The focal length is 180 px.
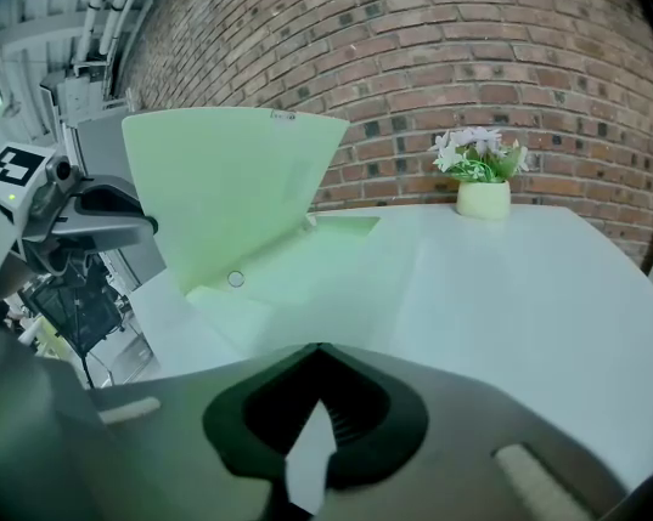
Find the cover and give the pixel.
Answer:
(228, 193)

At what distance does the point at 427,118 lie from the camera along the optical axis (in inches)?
14.78

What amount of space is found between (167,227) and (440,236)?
42.2cm

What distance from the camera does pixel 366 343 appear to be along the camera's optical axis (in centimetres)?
18.4

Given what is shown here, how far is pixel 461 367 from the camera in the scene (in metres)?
0.132

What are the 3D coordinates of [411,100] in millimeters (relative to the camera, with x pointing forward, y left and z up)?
(364, -227, 415)

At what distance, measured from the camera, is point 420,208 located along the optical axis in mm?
467

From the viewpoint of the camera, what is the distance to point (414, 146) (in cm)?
43.1

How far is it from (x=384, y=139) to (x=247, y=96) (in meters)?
0.540

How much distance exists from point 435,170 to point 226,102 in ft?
2.717

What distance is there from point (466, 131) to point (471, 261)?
308 mm

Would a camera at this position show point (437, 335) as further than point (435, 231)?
No

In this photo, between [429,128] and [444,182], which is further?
[444,182]

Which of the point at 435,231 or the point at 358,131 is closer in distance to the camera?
the point at 435,231

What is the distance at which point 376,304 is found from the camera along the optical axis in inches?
8.89

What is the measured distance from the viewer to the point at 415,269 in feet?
0.866

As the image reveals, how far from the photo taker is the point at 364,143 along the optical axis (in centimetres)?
48.4

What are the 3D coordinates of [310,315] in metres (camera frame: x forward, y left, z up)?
(0.235, 0.020, -0.072)
